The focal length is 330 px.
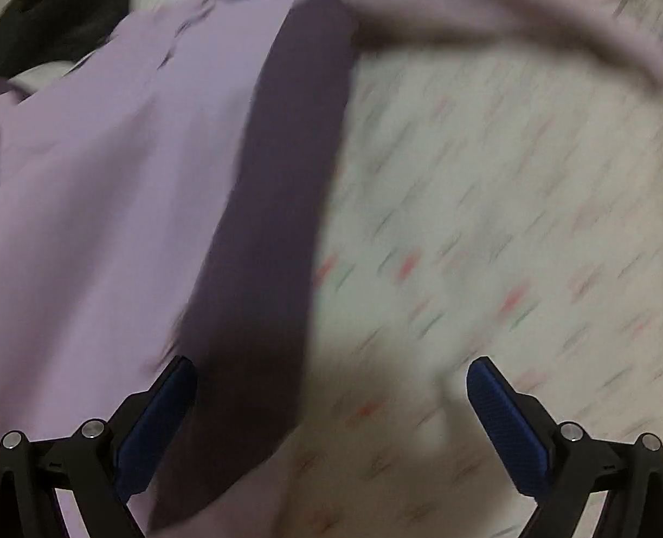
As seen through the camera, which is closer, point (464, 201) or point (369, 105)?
point (464, 201)

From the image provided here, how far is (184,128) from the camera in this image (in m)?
0.201

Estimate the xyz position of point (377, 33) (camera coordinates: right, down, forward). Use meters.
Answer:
(0.041, -0.206, 0.239)

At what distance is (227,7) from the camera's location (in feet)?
1.005

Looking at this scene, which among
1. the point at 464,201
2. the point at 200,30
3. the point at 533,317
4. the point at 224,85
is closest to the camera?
the point at 533,317

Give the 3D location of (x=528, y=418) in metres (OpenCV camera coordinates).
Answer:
(0.051, 0.039, 0.070)

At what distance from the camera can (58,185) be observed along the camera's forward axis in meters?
0.212

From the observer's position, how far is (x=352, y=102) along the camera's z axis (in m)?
0.221

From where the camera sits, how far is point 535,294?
0.142m

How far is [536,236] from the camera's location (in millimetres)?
155

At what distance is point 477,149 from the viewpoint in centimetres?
18.9

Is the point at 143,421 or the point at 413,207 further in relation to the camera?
the point at 413,207

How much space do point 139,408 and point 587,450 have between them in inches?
4.50

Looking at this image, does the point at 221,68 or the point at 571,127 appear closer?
the point at 571,127

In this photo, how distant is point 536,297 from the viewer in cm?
14.1

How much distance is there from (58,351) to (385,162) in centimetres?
23.3

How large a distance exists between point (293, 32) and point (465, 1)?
5.84 inches

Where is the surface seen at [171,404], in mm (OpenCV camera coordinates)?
(-49, 42, 89)

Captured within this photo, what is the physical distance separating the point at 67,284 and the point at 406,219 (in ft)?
0.698

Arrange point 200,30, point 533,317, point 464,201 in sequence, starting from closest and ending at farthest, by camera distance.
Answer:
point 533,317 < point 464,201 < point 200,30

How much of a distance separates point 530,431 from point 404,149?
173 mm

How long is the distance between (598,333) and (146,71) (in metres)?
0.438

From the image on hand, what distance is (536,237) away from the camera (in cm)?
15.5
